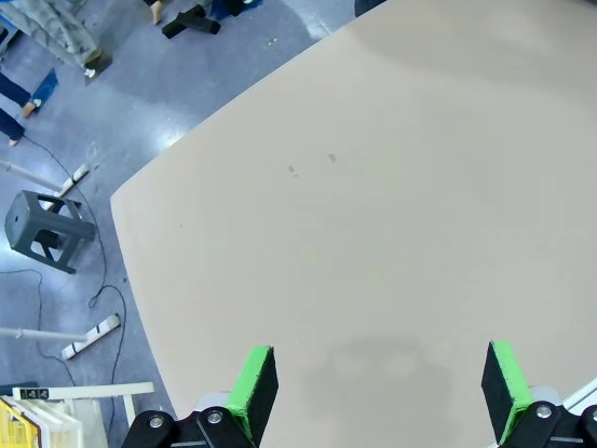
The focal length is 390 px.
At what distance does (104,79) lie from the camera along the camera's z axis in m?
2.25

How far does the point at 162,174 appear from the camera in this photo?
0.61 metres

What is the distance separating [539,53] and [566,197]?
0.671 ft

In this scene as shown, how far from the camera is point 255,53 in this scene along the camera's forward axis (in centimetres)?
177.1

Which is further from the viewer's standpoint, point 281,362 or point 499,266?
point 281,362

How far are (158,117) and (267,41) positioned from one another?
0.69 meters

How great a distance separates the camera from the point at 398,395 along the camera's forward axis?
0.40 m

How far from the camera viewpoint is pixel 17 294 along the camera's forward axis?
2.15m

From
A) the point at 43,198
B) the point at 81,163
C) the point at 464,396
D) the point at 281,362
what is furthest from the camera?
the point at 81,163

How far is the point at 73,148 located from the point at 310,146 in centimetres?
225.5

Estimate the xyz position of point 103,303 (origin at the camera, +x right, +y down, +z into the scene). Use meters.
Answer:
(-0.986, 0.404, 1.775)

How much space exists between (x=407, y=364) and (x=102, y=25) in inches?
124.35

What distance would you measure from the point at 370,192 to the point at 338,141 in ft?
0.28

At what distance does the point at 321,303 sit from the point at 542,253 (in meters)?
0.27

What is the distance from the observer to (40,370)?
6.204 ft

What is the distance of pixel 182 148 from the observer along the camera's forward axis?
608 mm

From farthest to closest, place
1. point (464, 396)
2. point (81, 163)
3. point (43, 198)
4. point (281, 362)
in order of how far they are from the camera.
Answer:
1. point (81, 163)
2. point (43, 198)
3. point (281, 362)
4. point (464, 396)

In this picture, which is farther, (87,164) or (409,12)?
(87,164)

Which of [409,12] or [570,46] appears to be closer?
[570,46]

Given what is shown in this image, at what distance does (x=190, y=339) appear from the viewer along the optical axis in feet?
1.70

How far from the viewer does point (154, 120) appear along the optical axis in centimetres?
192.5

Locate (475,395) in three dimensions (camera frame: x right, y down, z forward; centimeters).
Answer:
(19.1, 18.9, 36.7)

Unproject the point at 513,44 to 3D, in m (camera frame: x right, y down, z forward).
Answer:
(0.291, -0.244, 0.436)
